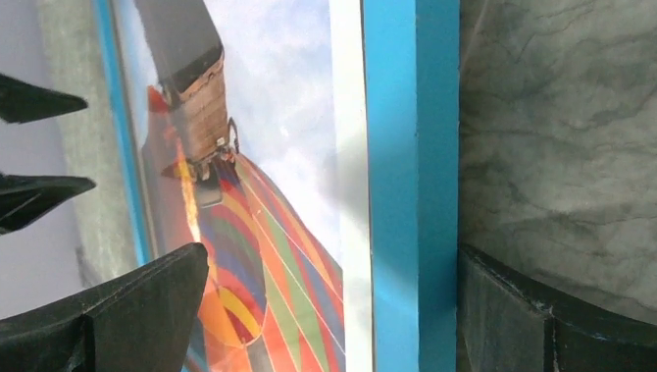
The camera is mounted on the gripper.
For pixel x=272, y=233 versus pixel x=171, y=328, the deeper object is pixel x=272, y=233.
Of pixel x=277, y=288 and pixel x=485, y=355, the lower depth value goes to pixel x=485, y=355.
In camera coordinates, pixel x=633, y=167 has a depth of 4 in.
Pixel x=596, y=190 lies at roughly 4 in from the camera.
